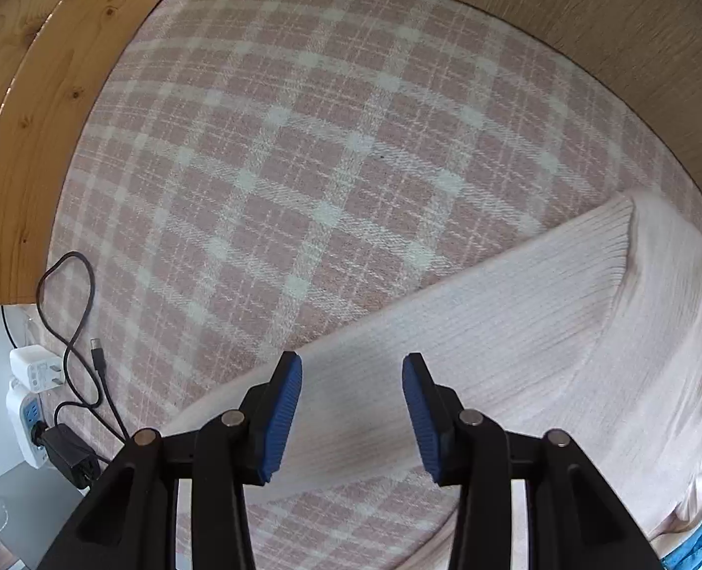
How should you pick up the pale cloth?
Pinch a fold and lift gently
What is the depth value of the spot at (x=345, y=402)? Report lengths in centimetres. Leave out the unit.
16.0
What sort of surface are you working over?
A pinkish plaid fabric surface
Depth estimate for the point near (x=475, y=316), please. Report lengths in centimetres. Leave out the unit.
14.9
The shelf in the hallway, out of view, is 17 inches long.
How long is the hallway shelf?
The hallway shelf is 17 inches long.
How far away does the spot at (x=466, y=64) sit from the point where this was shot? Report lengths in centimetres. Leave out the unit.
13.9
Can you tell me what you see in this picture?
My two black gripper fingers with blue pads are above a cream ribbed piece of cloth on a plaid fabric surface, with black cables and white plugs at the left.
